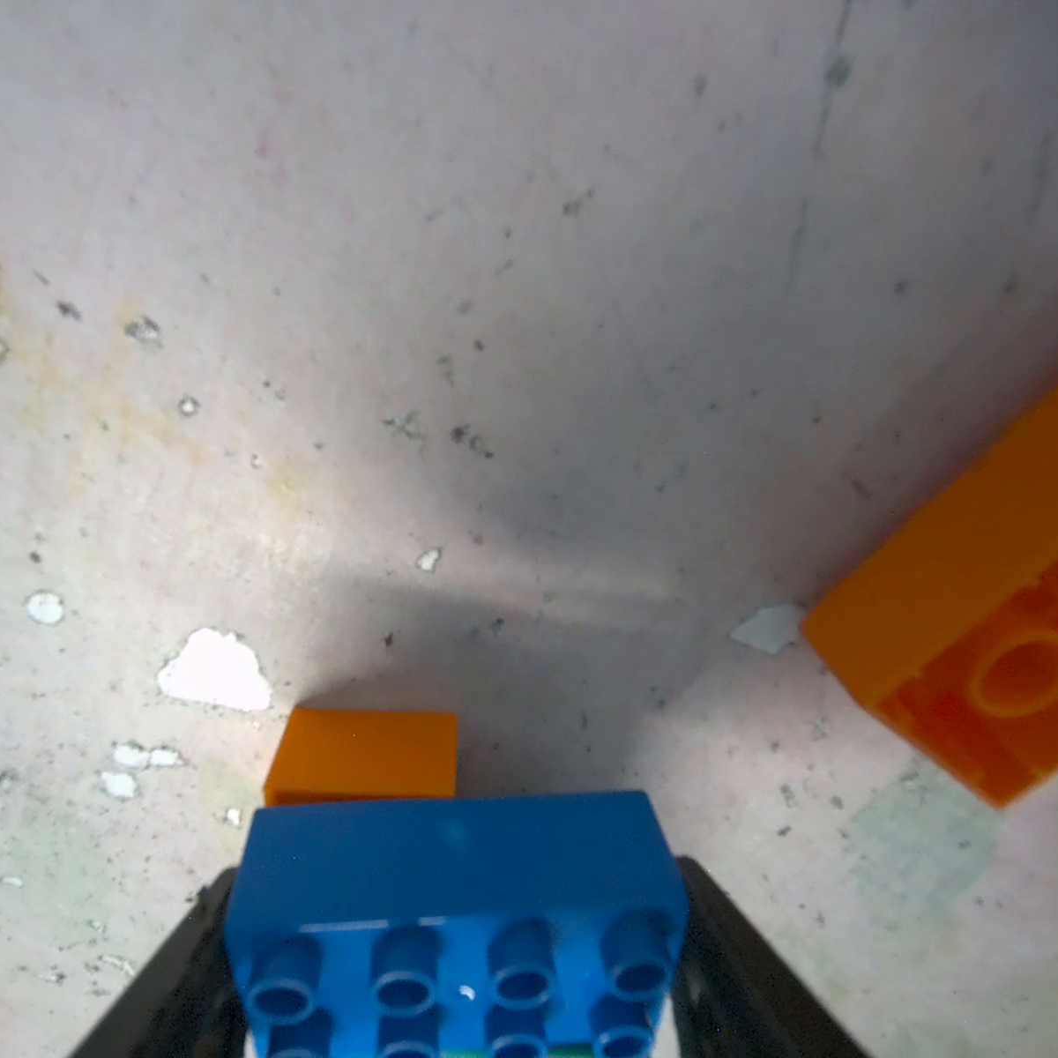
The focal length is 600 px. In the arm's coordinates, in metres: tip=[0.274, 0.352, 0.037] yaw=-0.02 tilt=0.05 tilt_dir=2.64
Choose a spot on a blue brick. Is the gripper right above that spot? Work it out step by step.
Blue brick: at (450, 860)
Going straight down, the gripper lands at: (447, 886)
Offset right in the picture ≈ 0.001 m
Offset up in the picture ≈ 0.014 m
Picture right, in the arm's axes = (cos(yaw), sin(yaw)) = (cos(-0.02), sin(-0.02)) = (1.000, -0.020)
Picture up, in the arm's axes = (-sin(yaw), cos(yaw)) = (0.020, 1.000)
Move = offset right * picture right + offset up * picture up = 0.001 * (1.000, -0.020) + 0.014 * (0.020, 1.000) = (0.001, 0.014) m
Target = tip + move = (0.274, 0.352) + (0.001, 0.014) = (0.275, 0.366) m
Length of the move = sqrt(0.001^2 + 0.014^2) = 0.014 m
Lined up (within 0.02 m)? 0.014 < 0.02, so yes
